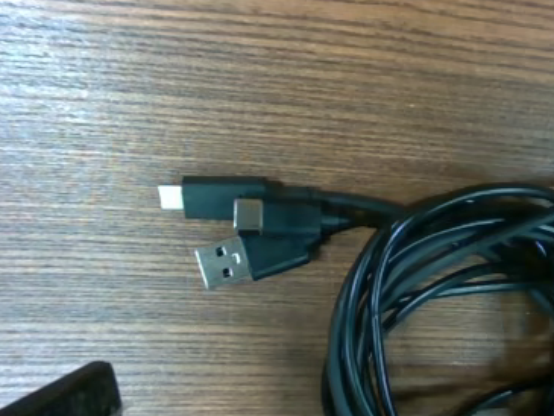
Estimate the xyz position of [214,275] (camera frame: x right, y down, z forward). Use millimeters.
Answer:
(-17, 19, 144)

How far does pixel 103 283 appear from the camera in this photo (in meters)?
0.15

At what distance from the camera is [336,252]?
0.15 metres

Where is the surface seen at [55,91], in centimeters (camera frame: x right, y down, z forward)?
(-5.9, -3.2, 14.6)

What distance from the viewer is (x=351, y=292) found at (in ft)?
0.44

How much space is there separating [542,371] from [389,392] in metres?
0.06

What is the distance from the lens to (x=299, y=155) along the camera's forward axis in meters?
0.14

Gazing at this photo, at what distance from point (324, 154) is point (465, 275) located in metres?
0.06

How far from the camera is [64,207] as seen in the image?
0.15m

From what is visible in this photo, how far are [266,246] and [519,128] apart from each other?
0.274 feet

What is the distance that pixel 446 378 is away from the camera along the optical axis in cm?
15.1

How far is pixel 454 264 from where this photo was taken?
14.2cm

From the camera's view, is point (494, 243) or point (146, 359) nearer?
point (494, 243)

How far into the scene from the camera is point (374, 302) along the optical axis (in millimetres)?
131

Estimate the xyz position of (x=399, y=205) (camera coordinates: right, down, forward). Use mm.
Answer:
(37, -1, 144)

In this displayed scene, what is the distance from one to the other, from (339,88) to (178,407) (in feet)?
0.35

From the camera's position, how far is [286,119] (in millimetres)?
143

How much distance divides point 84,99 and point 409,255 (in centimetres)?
9.9

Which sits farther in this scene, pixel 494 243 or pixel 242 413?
pixel 242 413

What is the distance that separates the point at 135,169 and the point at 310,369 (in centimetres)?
7.9
